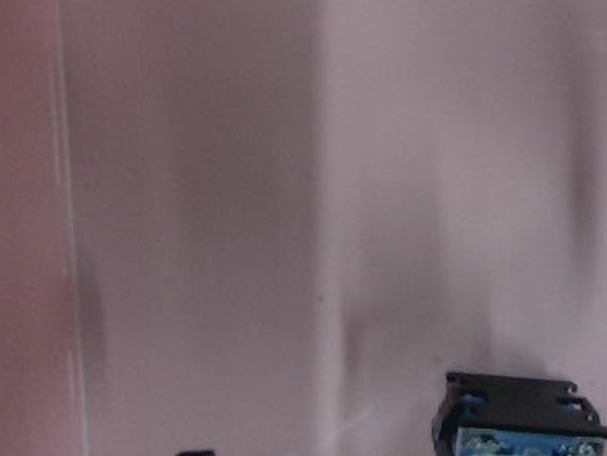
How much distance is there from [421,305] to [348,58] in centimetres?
6.1

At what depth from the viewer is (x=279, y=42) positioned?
16.6cm

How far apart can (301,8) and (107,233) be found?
6.8cm

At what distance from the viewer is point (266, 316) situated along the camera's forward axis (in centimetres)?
18.0

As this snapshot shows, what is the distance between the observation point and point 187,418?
0.19 metres

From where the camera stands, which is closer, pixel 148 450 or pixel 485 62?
pixel 485 62

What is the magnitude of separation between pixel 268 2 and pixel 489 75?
53 mm

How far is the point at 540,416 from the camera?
15.9 centimetres

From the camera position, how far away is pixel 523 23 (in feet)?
0.53

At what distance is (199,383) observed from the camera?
18.4 centimetres

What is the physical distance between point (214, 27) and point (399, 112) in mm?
45

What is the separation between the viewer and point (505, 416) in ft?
0.52

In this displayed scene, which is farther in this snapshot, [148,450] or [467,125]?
[148,450]

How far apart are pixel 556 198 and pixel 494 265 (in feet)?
0.07

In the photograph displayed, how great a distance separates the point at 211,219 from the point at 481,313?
0.07 meters

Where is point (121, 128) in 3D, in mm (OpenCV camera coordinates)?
(-41, -23, 172)

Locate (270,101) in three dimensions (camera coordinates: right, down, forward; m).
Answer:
(-0.008, -0.029, 0.169)

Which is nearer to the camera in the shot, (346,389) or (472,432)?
(472,432)

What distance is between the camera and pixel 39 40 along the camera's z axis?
16.4cm

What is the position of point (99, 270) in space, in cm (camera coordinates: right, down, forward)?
(-4.7, 1.0, 17.9)

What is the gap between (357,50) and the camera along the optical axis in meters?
0.17
